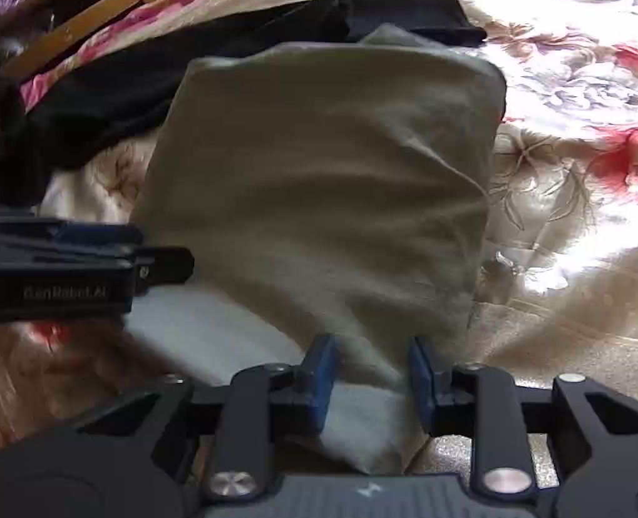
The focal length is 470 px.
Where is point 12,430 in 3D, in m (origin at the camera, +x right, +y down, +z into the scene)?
(-0.163, 0.090, 0.195)

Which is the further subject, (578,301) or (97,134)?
(97,134)

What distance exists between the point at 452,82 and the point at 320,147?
7.1 centimetres

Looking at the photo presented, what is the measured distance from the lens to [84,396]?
20.6 cm

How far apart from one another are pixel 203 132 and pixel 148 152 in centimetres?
14.6

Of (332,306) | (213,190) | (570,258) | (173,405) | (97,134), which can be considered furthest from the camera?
(97,134)

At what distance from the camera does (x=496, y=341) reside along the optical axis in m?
0.164

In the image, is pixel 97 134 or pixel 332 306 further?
pixel 97 134

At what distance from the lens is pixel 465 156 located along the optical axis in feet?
0.581

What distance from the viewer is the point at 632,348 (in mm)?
147

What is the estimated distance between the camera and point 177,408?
79mm

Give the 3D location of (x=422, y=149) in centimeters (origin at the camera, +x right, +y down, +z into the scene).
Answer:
(4.0, -4.3, 17.4)

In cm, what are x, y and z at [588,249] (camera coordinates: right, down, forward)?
(11.9, -0.3, 18.3)

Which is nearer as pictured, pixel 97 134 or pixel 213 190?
pixel 213 190

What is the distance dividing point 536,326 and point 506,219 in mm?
61

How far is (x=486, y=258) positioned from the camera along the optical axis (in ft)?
0.643

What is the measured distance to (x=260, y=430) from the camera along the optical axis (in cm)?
7.2

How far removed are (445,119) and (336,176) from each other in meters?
0.053

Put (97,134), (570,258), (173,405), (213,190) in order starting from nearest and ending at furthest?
(173,405) < (570,258) < (213,190) < (97,134)

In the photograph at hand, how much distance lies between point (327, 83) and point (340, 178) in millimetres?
56

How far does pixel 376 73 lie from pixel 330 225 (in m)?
0.081

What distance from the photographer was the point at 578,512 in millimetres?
46

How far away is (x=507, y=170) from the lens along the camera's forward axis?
0.738 ft
